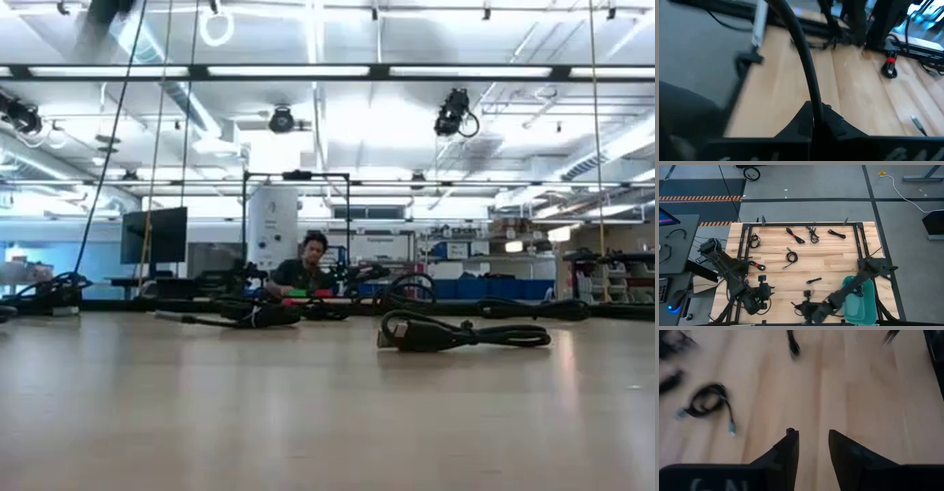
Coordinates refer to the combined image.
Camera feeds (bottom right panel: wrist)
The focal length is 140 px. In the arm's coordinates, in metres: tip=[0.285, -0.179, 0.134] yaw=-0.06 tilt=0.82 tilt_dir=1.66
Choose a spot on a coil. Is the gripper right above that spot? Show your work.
Coil: at (708, 403)
Where the gripper would land: (822, 461)
Error right in the image ≈ -0.258 m
Error up in the image ≈ 0.135 m
Image right, in the arm's axes = (cos(yaw), sin(yaw)) = (cos(-0.06), sin(-0.06)) = (0.998, -0.060)
Image up, in the arm's axes = (-sin(yaw), cos(yaw)) = (0.060, 0.998)
Move = error right · image right + error up · image up = -0.258 · (0.998, -0.060) + 0.135 · (0.060, 0.998) = (-0.249, 0.150) m
New position = tip + move = (0.285, -0.179) + (-0.249, 0.150) = (0.036, -0.029) m
Length of the move = √((-0.249)² + 0.150²) = 0.291 m
Lined up (within 0.02 m)? 0.291 ≥ 0.02, so no
